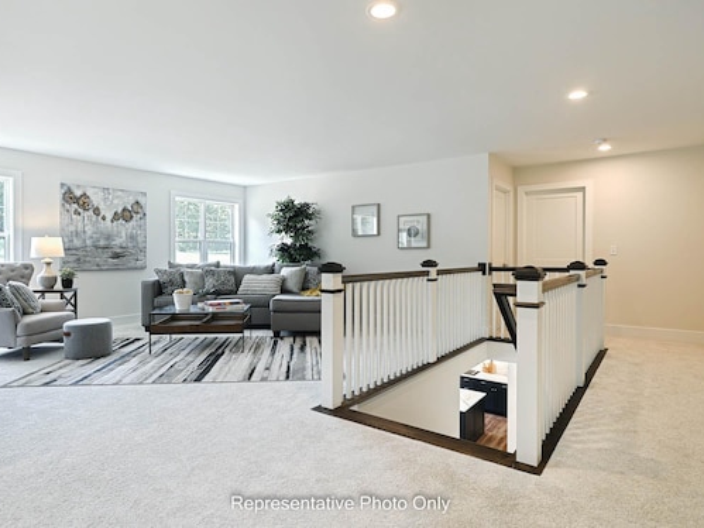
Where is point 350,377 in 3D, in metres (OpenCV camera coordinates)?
(-0.01, 0.78, 3.04)

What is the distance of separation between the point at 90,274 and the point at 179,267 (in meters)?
1.15

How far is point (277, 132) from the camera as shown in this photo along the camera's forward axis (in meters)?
4.48

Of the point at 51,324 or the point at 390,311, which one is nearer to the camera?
the point at 390,311

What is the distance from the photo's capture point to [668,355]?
4.55 metres

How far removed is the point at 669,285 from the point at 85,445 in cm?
601

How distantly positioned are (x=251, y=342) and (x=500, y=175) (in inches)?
149

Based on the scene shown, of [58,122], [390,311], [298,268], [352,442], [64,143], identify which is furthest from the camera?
[298,268]

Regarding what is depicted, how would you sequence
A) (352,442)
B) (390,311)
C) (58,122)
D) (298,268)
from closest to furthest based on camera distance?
(352,442), (390,311), (58,122), (298,268)

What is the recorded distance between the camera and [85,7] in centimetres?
219

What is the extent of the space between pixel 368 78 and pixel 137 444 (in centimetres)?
272

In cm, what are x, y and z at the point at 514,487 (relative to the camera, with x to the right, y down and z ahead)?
(71, 99, 196)

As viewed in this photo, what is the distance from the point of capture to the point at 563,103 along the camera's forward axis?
3.64m

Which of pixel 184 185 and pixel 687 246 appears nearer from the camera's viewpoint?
pixel 687 246

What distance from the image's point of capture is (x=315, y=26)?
2394mm

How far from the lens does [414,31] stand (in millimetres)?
2468

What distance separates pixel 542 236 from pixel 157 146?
508 centimetres

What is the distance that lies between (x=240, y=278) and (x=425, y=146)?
10.8ft

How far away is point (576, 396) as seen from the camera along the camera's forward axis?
324cm

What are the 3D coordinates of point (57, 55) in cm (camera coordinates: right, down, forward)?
(-186, -131, 272)

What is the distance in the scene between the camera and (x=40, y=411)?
2.83m

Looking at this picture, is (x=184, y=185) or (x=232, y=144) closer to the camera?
(x=232, y=144)

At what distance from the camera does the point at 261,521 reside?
5.59 feet
